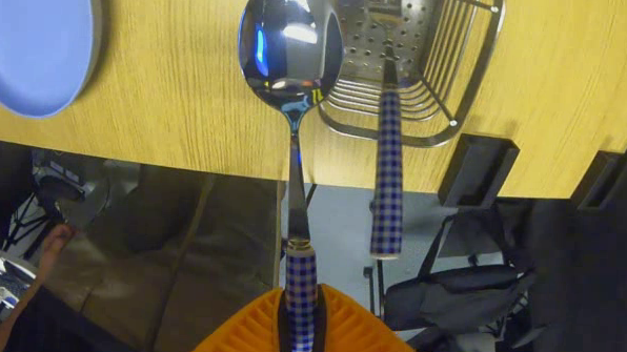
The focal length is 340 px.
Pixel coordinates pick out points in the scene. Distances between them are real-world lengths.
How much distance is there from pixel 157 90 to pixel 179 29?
6.6 centimetres

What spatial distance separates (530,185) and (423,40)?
22.2cm

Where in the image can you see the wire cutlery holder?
(416, 43)

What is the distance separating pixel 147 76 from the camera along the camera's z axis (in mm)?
259

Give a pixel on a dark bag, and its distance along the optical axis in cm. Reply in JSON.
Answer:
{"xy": [454, 289], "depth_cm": 97.7}

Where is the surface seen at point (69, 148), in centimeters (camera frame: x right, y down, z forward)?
(-27.4, -3.0, 31.8)

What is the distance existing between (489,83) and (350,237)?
4.016 ft

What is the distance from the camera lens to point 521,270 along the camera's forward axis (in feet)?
3.224

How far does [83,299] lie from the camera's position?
1.010ft

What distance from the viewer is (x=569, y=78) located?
0.236m

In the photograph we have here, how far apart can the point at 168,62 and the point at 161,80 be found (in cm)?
2.0

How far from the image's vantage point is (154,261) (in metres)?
0.406

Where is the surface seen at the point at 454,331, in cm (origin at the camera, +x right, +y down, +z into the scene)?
(47.1, 60.3, 97.6)

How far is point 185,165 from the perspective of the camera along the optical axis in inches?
12.58

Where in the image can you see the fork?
(388, 173)

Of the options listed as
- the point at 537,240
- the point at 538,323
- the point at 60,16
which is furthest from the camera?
the point at 537,240

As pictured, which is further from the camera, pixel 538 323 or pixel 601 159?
pixel 538 323

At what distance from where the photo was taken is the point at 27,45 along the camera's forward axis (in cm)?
22.9

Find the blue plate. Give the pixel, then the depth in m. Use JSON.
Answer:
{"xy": [29, 24], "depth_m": 0.214}

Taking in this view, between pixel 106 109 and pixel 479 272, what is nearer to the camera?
pixel 106 109

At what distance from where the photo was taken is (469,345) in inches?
36.39

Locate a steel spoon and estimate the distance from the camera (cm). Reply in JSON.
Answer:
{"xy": [289, 38], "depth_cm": 14.2}
